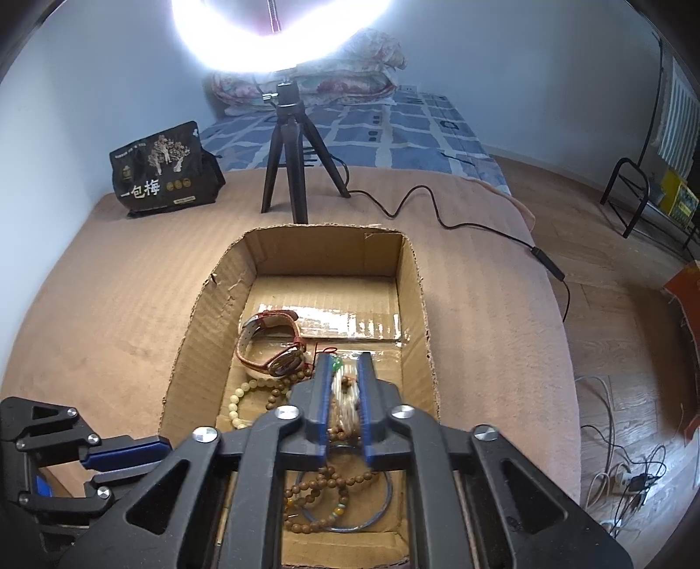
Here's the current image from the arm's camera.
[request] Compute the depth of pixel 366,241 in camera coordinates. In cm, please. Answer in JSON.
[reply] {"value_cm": 25.3}
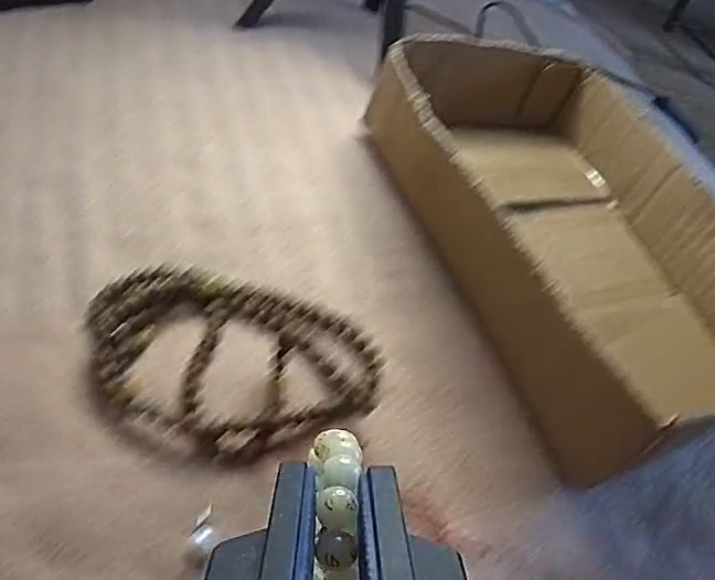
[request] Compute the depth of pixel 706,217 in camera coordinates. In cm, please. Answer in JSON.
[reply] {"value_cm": 37.9}
